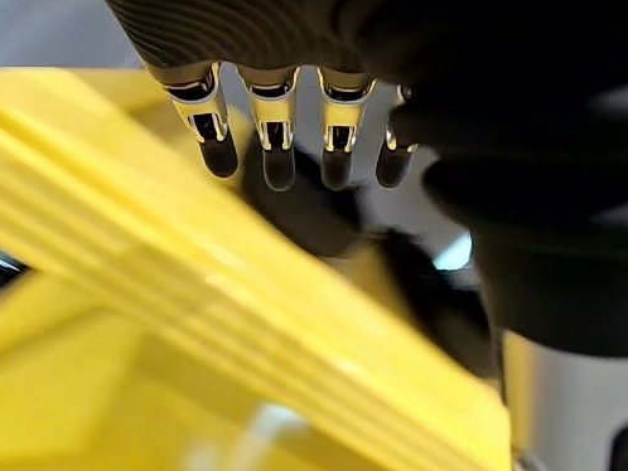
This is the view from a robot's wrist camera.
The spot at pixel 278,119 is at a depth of 168 mm.
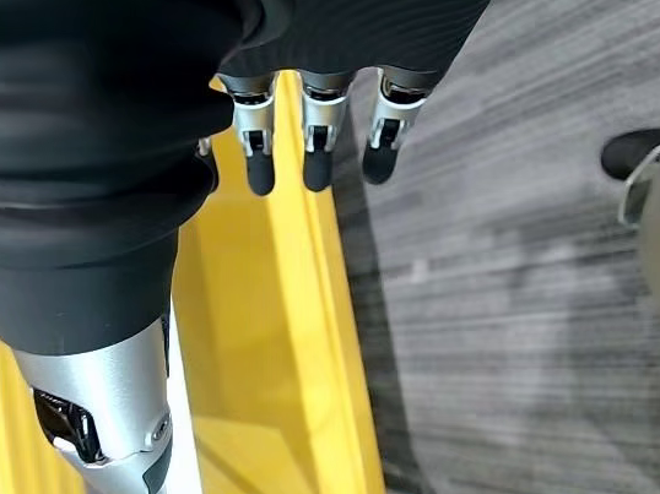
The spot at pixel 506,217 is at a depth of 565 mm.
